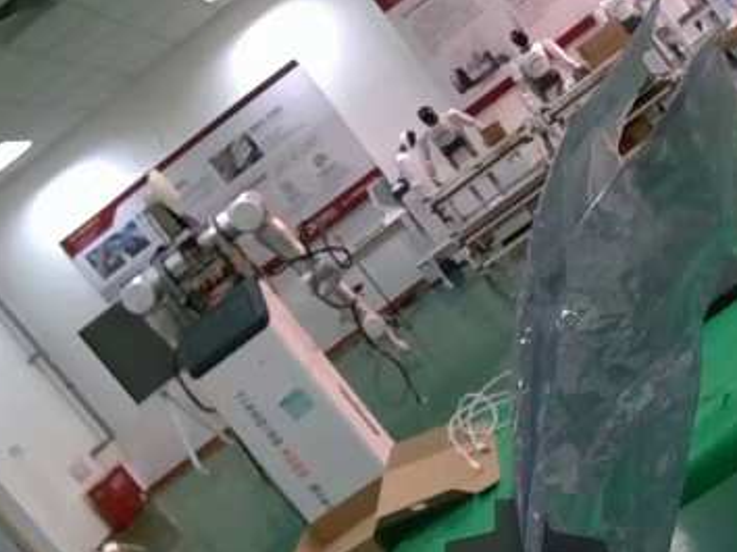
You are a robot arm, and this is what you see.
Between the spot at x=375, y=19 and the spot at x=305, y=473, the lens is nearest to the spot at x=305, y=473.
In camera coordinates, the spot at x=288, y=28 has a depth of 9.43m.
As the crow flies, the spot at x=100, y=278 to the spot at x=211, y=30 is 3.18m.
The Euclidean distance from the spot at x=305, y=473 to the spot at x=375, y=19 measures 7.74m.
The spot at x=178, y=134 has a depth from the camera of 9.73m.
